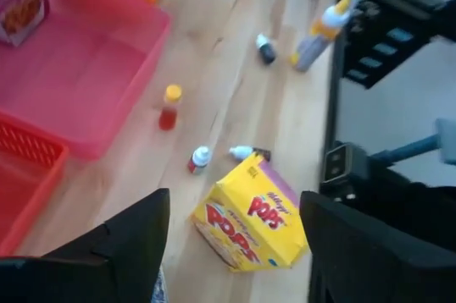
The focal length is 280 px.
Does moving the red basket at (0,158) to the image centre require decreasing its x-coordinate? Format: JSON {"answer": "no"}
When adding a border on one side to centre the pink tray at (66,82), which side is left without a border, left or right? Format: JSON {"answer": "right"}
